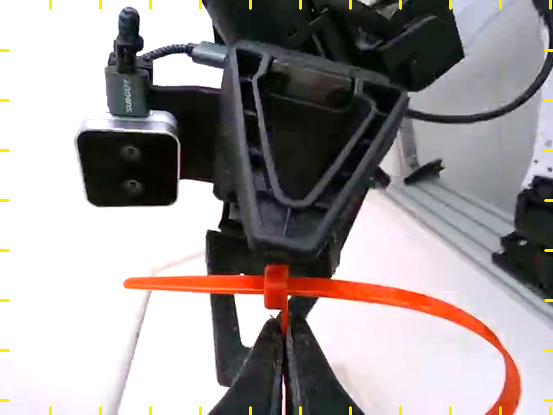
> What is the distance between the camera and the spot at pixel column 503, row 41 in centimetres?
88.0 cm.
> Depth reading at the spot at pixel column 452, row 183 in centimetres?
80.6 cm.
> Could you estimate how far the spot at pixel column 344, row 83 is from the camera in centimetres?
11.6 cm.
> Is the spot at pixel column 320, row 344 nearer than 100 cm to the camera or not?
Yes.
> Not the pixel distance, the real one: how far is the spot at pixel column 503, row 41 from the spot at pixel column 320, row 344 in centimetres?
90.3 cm.
